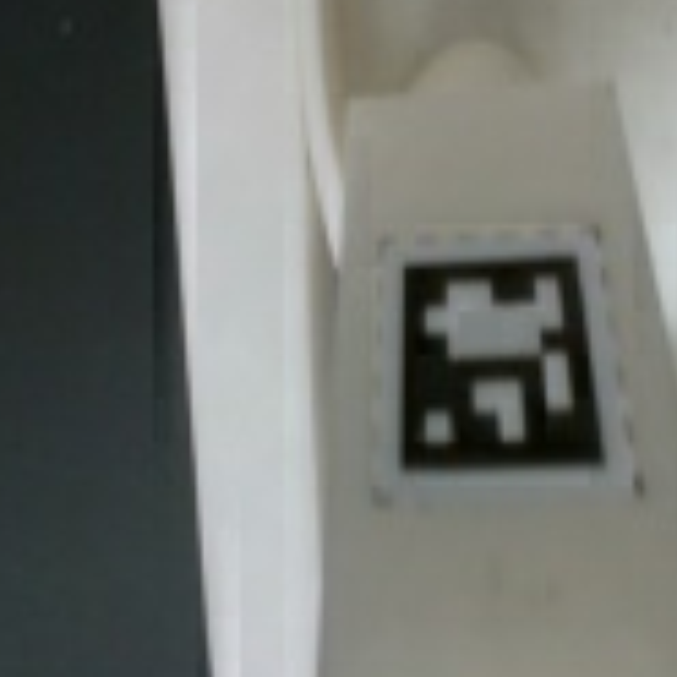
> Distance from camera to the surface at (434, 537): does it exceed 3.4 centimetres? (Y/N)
Y.
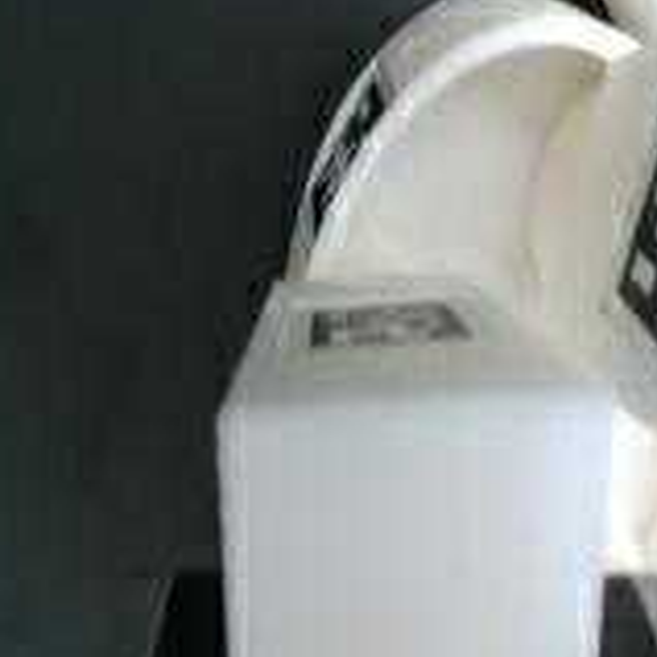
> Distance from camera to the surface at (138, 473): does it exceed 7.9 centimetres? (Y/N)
Y.
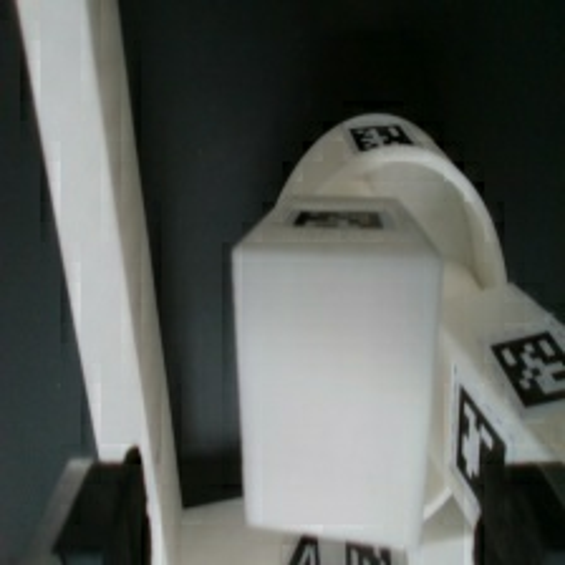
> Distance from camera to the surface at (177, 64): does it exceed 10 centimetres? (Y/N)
Y.
